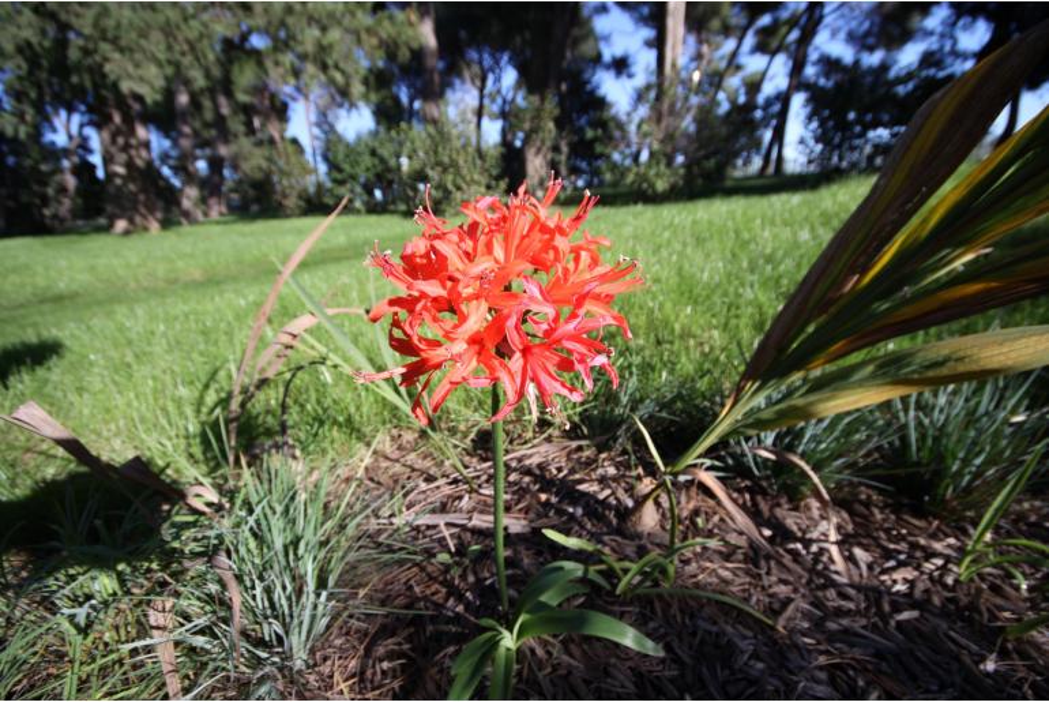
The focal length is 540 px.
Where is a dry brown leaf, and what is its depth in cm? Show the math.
Pixel: (266, 315)
Edges: (230, 465), (348, 195)
Size in pixels = sqrt((348 - 230)**2 + (465 - 195)**2) = 295 px
Physical size ~ 23.7 cm
Depth = focal length * physical size / size in pixels = 540 * 23.7 / 295 = 43.4 cm
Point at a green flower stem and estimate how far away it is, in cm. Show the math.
Pixel: (497, 499)
Edges: (495, 385), (506, 611)
Size in pixels = sqrt((506 - 495)**2 + (611 - 385)**2) = 226 px
Physical size ~ 13.7 cm
Depth = focal length * physical size / size in pixels = 540 * 13.7 / 226 = 32.7 cm
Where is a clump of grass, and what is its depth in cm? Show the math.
Pixel: (299, 558)
Edges: (282, 672), (309, 473)
Size in pixels = sqrt((309 - 282)**2 + (672 - 473)**2) = 201 px
Physical size ~ 15.3 cm
Depth = focal length * physical size / size in pixels = 540 * 15.3 / 201 = 41.1 cm
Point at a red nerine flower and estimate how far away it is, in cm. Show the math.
Pixel: (503, 301)
Edges: (372, 321), (636, 277)
Size in pixels = sqrt((636 - 372)**2 + (321 - 277)**2) = 268 px
Physical size ~ 15.4 cm
Depth = focal length * physical size / size in pixels = 540 * 15.4 / 268 = 31.0 cm
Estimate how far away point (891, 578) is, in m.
0.413
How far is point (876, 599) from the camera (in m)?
0.401
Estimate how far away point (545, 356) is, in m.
0.302
